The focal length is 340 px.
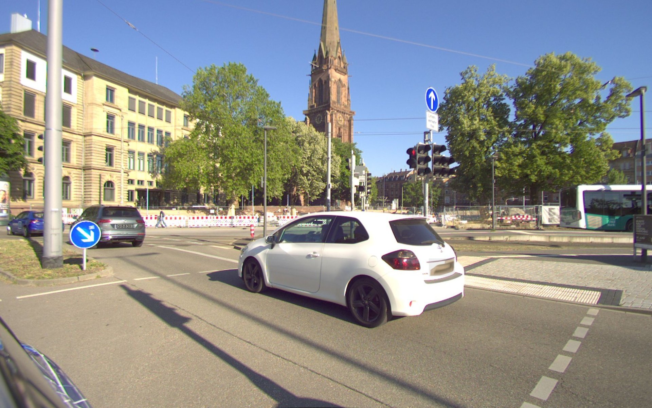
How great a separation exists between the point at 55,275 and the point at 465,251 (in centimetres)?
786

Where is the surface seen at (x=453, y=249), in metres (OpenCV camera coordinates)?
(1.55, 0.53, 3.98)

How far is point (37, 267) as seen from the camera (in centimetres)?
778

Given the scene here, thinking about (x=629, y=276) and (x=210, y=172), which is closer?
(x=629, y=276)

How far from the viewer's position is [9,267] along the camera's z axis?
25.8 ft

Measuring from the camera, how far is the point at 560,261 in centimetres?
940

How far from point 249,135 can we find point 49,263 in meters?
40.3

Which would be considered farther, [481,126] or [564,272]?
[481,126]

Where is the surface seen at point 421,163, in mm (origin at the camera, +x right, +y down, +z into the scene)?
(2480, -945, 8330)

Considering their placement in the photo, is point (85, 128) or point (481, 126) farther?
point (85, 128)

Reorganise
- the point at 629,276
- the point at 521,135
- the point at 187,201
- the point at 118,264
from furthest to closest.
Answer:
1. the point at 187,201
2. the point at 521,135
3. the point at 118,264
4. the point at 629,276

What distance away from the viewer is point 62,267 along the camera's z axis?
25.5 ft

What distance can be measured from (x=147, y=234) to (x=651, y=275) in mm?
14761

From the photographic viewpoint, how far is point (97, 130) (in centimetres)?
4617

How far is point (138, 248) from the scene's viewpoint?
13384mm

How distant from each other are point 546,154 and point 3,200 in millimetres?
58190

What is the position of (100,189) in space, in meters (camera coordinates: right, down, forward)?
(-30.27, -1.82, 46.43)

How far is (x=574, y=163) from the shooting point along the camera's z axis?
37.5 meters

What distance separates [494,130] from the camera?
41.3 meters

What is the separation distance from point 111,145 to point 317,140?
29671 mm

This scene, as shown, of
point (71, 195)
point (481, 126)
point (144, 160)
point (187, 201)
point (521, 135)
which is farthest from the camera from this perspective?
point (187, 201)

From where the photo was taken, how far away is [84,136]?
45.6 meters

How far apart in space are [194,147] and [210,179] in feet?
13.8
